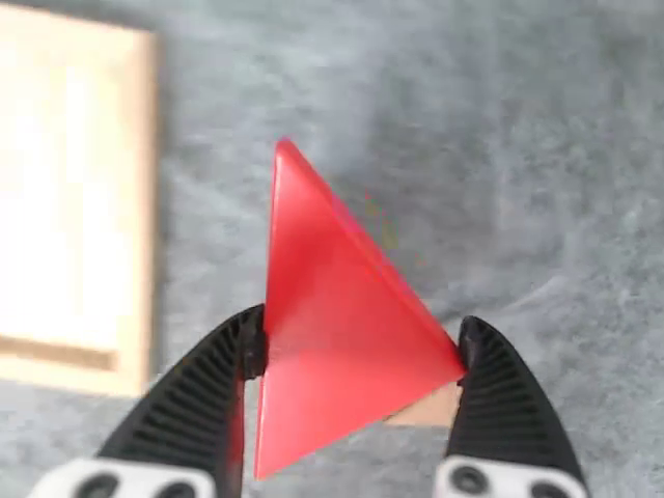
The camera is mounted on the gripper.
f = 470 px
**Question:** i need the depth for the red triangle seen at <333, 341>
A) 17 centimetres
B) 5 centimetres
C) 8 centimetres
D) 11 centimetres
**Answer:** D

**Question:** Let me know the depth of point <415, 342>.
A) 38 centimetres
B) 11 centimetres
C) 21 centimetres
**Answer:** B

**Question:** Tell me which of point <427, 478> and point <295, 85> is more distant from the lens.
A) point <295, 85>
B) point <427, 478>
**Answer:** B

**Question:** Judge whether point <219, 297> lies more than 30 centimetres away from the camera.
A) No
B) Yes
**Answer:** A

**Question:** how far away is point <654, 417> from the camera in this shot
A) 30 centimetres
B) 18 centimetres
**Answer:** B

